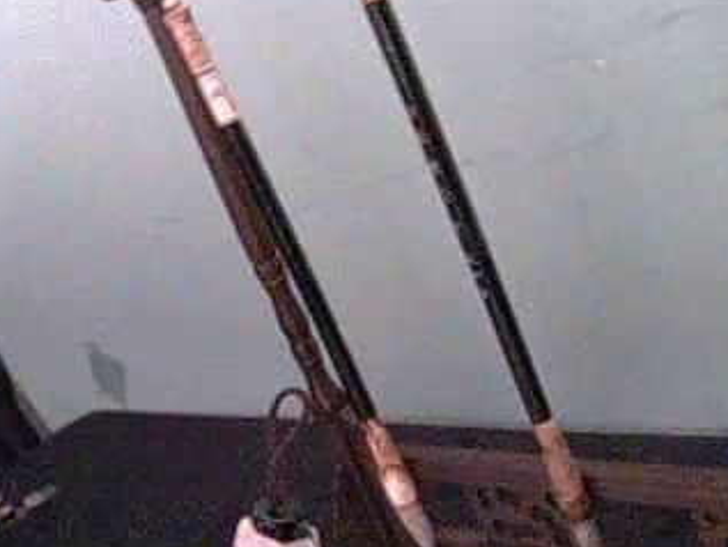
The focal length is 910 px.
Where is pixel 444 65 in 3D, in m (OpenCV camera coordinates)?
(0.039, -0.106, 0.479)

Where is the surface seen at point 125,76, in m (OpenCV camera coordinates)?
(-0.166, -0.137, 0.620)

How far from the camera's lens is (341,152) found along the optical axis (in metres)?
0.550

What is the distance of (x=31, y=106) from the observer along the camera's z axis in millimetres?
700

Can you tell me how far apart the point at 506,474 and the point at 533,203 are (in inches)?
7.10

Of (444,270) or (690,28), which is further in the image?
(444,270)

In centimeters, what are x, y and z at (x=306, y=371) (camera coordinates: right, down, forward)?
(-2.6, 4.3, 39.9)

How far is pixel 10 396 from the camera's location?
0.994 metres

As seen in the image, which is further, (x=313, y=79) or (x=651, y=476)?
(x=313, y=79)

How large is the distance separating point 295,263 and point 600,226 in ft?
0.632

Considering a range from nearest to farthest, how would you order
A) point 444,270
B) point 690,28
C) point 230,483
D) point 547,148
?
point 690,28, point 547,148, point 444,270, point 230,483

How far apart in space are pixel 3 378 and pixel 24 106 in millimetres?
407

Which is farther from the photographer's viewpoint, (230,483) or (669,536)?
(230,483)

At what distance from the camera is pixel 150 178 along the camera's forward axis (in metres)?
0.665

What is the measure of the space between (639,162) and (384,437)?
184 mm

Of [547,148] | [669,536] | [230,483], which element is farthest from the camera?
[230,483]

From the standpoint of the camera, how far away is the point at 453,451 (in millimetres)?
384

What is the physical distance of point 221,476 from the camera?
68.0cm

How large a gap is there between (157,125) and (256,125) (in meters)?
0.093

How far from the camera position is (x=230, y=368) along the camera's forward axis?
741 mm

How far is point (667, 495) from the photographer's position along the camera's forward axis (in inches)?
12.64

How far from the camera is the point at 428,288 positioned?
568 millimetres

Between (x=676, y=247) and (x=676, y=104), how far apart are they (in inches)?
2.89
